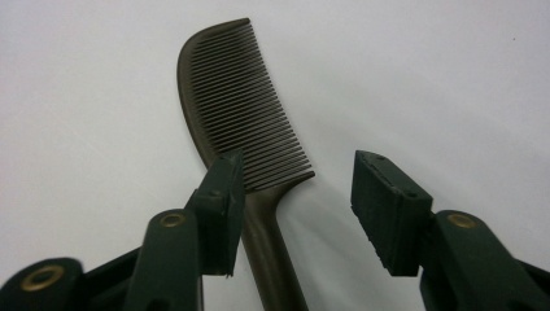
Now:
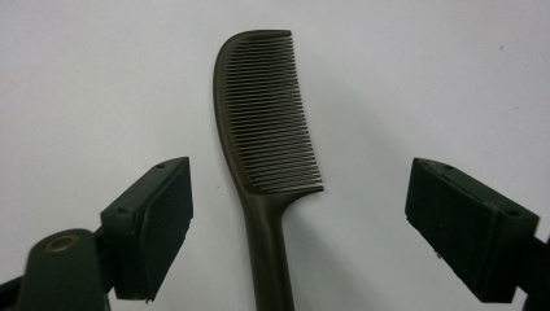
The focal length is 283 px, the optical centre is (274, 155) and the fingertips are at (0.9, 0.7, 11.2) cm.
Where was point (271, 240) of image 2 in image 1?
[268, 239]
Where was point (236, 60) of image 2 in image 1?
[198, 60]
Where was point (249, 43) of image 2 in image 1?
[208, 40]
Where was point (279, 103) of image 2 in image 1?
[251, 93]
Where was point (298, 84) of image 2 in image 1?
[268, 71]
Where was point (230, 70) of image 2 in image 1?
[193, 70]
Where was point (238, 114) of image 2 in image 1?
[208, 111]
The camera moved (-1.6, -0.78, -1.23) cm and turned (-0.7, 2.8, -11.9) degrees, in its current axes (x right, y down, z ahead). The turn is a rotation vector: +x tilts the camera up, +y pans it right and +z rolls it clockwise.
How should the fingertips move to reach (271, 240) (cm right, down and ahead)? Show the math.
Match in image 1: (268, 239)
Lens distortion: small
Corrected for the turn = (268, 239) rotated by (0.7, -2.8, 11.9) degrees = (237, 231)
Parallax in x = 237 - 271 = -34 px
Pixels from centre = 237 - 274 = -37 px
Depth = (focal length * move right - pixels from centre * move ahead) / parallax = (283 * (-1.6) - (-37) * (-1.23)) / (-34) = (-452.8 - 45.51) / (-34) = -498.31 / (-34) = 14.7 cm
Right of the camera = (x - centre x) * depth / focal length = (271 - 274) * 14.7 / 283 = -0.2 cm
Down from the camera = (y - centre y) * depth / focal length = (240 - 155) * 14.7 / 283 = 4.4 cm
Offset = (right, down, depth) - fingertips = (-0.2, 4.4, 14.7) - (0.9, 0.7, 11.2) = (-1.1, 3.7, 3.5) cm
If I closed now, would that point be between the fingertips? no
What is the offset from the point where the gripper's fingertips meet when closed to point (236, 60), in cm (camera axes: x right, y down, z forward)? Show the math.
Match in image 1: (198, 60)
Lens distortion: small
Corrected for the turn = (198, 60) rotated by (0.7, -2.8, 11.9) degrees = (205, 40)
Parallax in x = 205 - 236 = -31 px
Pixels from centre = 205 - 274 = -69 px
Depth = (focal length * move right - pixels from centre * move ahead) / parallax = (283 * (-1.6) - (-69) * (-1.23)) / (-31) = (-452.8 - 84.87) / (-31) = -537.67 / (-31) = 17.3 cm
Right of the camera = (x - centre x) * depth / focal length = (236 - 274) * 17.3 / 283 = -2.3 cm
Down from the camera = (y - centre y) * depth / focal length = (60 - 155) * 17.3 / 283 = -5.8 cm
Offset = (right, down, depth) - fingertips = (-2.3, -5.8, 17.3) - (0.9, 0.7, 11.2) = (-3.2, -6.5, 6.1) cm
If I closed now, would that point be between the fingertips? no
